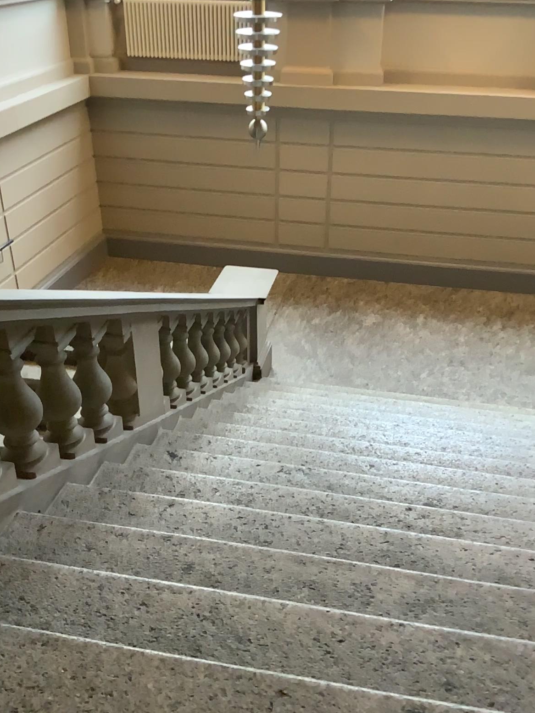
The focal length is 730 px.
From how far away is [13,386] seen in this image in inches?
96.4

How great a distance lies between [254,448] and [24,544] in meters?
1.68

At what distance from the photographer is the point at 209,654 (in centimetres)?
181

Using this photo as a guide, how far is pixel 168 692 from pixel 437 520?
64.7 inches

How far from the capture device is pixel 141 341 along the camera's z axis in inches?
142

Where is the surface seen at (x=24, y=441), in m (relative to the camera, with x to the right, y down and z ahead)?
(-0.84, 0.29, 2.56)

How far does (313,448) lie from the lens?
156 inches

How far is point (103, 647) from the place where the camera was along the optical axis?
1702 millimetres

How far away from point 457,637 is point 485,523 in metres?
1.08

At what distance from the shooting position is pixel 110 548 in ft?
7.73

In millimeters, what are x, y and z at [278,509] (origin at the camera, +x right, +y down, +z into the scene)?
(46, 604, 2884)

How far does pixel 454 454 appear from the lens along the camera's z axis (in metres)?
4.04

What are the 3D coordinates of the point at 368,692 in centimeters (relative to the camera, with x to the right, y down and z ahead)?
(22, 73, 159)

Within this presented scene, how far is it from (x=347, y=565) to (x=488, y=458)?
6.09ft

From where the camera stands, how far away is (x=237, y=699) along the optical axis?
1575 mm

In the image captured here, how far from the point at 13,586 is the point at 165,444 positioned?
5.47ft

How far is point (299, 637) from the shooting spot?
1918mm

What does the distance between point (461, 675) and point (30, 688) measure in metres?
0.99
